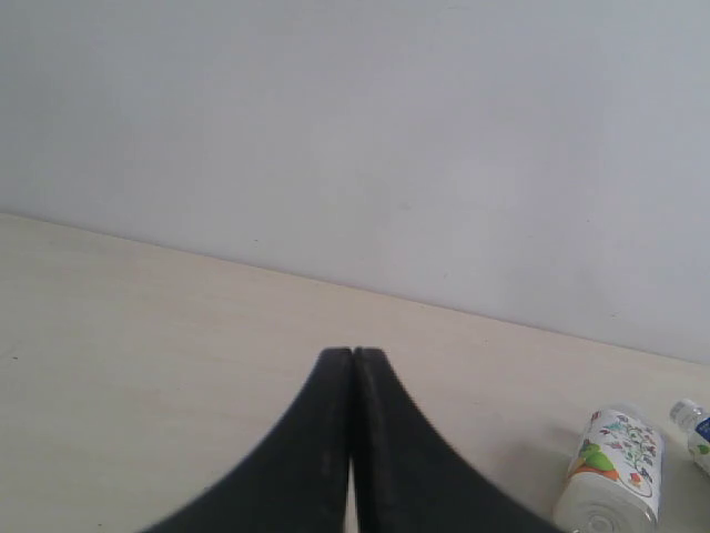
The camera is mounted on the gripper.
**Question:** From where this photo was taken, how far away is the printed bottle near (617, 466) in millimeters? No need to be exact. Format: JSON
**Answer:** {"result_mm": 404}

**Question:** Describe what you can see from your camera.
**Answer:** A pale wooden surface in front of a plain whitish wall, with two printed bottles lying at the lower right and my dark gripper at the bottom.

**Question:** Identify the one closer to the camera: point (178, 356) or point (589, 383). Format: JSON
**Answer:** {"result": "point (178, 356)"}

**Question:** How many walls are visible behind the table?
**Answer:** Just one.

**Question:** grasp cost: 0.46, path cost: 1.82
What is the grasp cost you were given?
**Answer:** 0.46

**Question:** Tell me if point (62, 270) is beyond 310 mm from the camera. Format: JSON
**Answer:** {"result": true}

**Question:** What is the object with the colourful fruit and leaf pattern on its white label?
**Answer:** It looks like a plastic bottle lying on its side.

